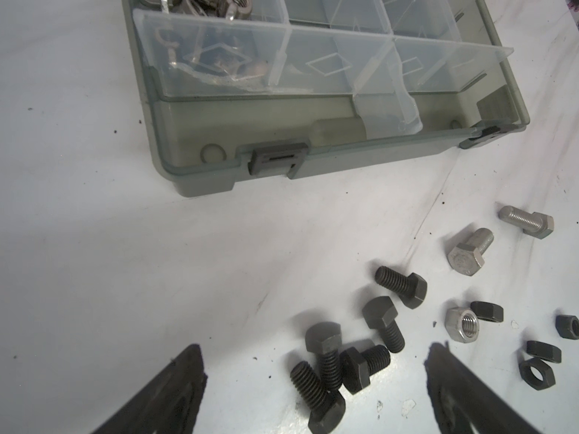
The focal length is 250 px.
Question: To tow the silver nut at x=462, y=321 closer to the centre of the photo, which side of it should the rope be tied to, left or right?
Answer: left

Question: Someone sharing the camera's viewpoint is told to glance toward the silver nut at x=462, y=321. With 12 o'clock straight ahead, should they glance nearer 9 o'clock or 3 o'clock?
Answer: 3 o'clock

